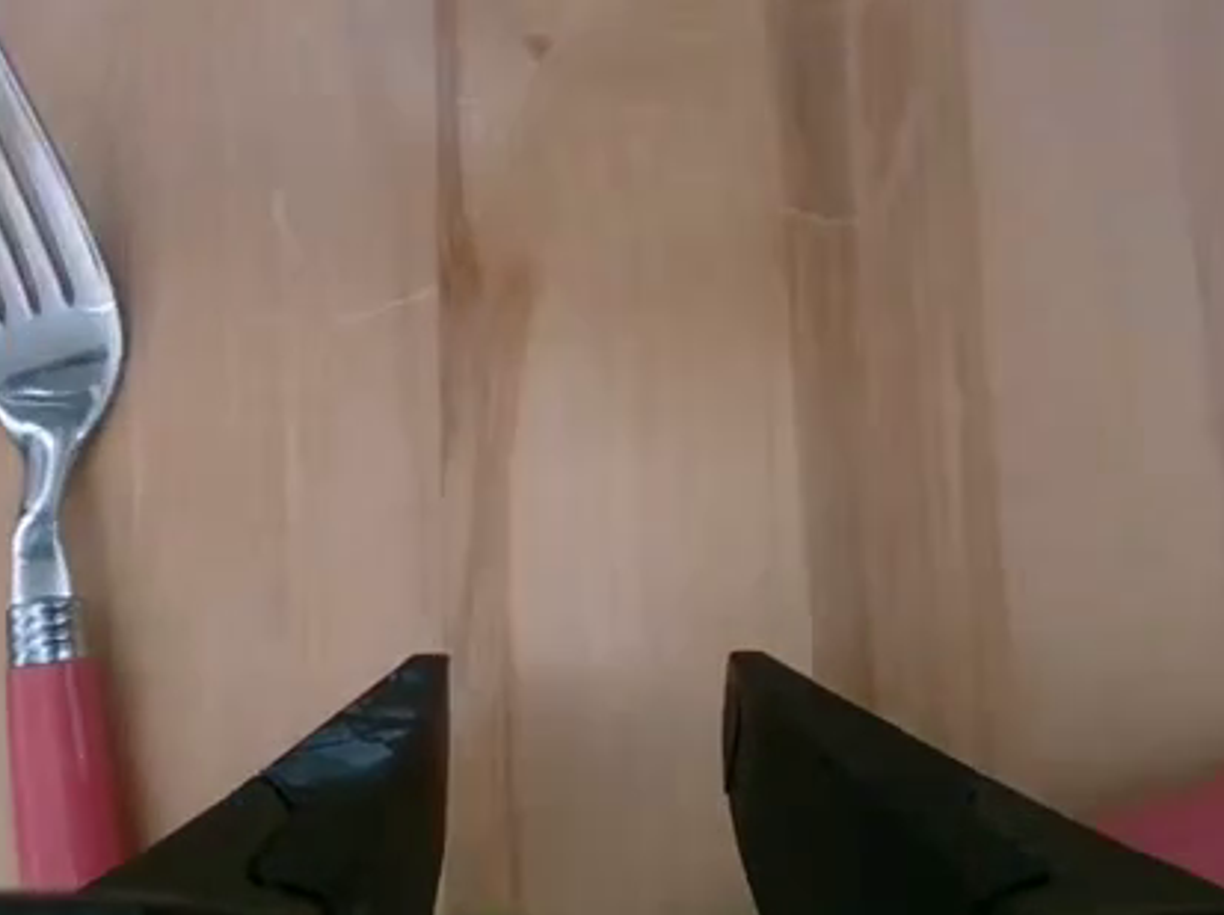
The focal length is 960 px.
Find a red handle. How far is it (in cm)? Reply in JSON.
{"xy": [69, 818], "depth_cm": 13.5}
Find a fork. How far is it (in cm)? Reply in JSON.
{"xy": [16, 247], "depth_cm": 15.7}
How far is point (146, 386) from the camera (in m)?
0.150
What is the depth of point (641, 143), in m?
0.138
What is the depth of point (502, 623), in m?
0.132
